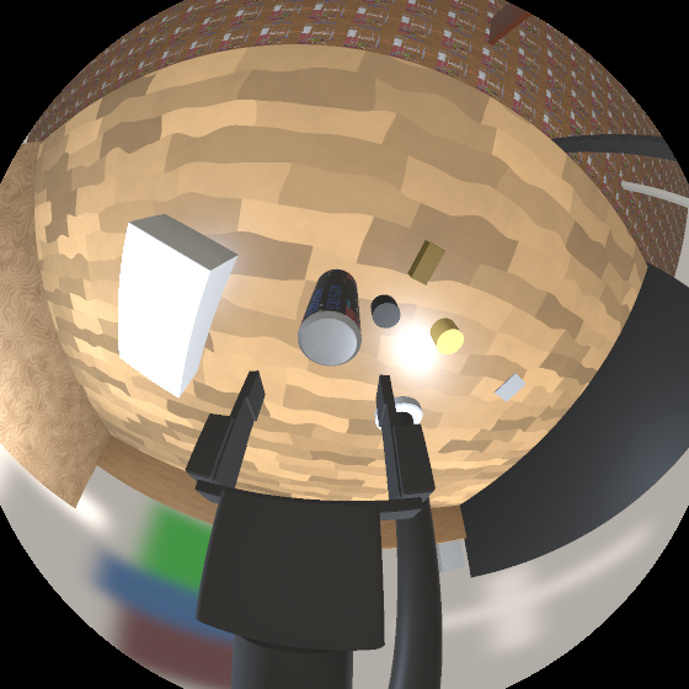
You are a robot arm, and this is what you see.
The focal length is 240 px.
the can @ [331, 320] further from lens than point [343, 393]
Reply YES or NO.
NO
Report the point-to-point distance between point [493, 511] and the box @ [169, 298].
110.8cm
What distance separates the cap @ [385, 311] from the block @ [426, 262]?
7.9cm
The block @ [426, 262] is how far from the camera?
26.0cm
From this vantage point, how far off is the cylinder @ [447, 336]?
30.1cm
